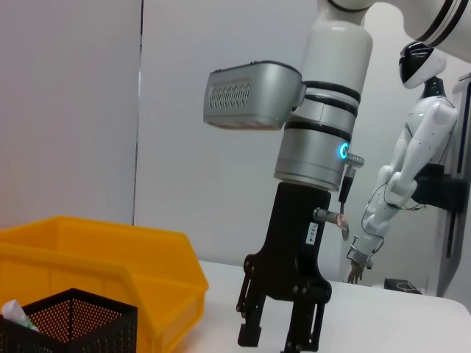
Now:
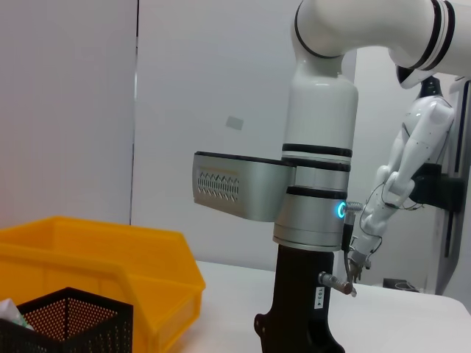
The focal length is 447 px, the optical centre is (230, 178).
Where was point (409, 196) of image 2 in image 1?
[411, 197]
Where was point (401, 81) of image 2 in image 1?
[404, 81]
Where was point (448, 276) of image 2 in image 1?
[450, 276]
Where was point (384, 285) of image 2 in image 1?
[385, 286]
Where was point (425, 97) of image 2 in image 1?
[428, 97]
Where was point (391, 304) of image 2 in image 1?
[394, 306]
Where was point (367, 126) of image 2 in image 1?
[370, 126]
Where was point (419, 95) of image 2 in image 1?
[422, 96]
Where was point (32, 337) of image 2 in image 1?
[37, 338]
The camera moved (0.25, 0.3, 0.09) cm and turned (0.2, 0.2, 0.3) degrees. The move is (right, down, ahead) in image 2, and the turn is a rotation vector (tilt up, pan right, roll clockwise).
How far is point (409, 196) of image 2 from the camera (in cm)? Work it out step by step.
Same point in image 1: (411, 197)
Lens distortion: small
Without the rotation = (411, 197) rotated by (-0.2, -0.2, -0.3) degrees = (409, 198)
Shift in y = 198 − 196 = 2 px, too small to triangulate
Estimated depth ≈ 203.4 cm
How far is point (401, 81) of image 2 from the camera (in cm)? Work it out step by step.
Same point in image 1: (404, 81)
Lens distortion: small
Without the rotation = (404, 81) rotated by (-0.2, -0.2, -0.3) degrees = (402, 82)
Shift in x = 402 − 401 = 1 px, too small to triangulate
Estimated depth ≈ 205.1 cm
